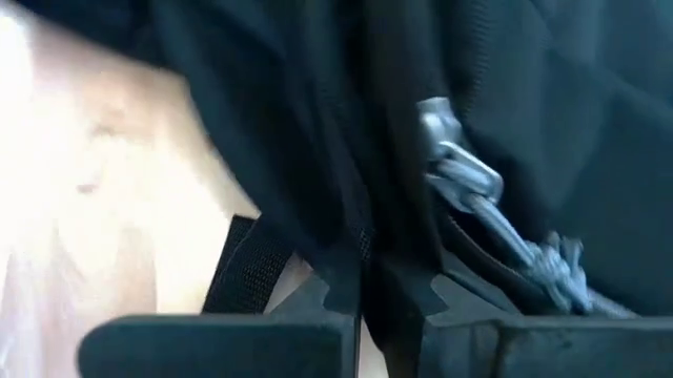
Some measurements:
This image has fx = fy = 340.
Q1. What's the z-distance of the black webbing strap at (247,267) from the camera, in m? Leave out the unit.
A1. 0.120

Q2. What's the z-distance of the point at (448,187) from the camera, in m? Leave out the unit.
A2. 0.095

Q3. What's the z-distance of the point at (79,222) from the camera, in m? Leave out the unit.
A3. 0.121

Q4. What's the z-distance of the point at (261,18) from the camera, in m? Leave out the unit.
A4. 0.123

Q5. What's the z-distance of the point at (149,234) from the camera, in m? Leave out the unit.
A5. 0.127

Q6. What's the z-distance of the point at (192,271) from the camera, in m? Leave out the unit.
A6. 0.128

